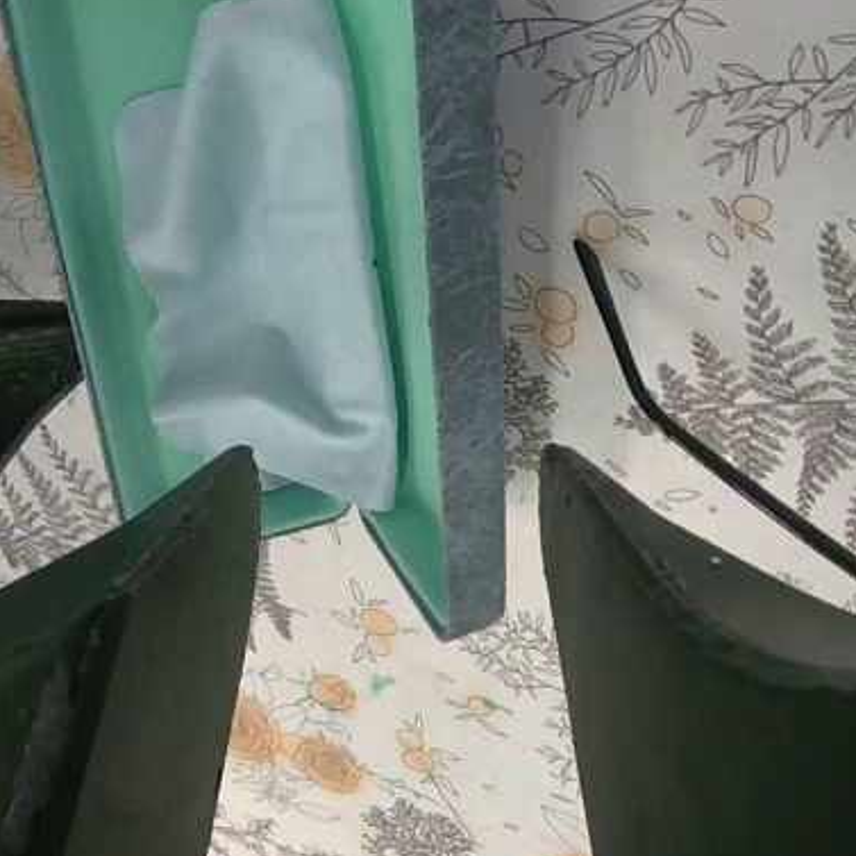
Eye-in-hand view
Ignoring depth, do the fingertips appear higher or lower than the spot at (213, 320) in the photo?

Lower.

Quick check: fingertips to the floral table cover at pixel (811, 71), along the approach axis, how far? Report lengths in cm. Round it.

8 cm.

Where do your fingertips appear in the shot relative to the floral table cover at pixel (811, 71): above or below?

Below.

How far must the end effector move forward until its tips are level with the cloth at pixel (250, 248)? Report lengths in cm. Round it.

8 cm.

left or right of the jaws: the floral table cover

Right.

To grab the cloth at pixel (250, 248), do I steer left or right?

Left.

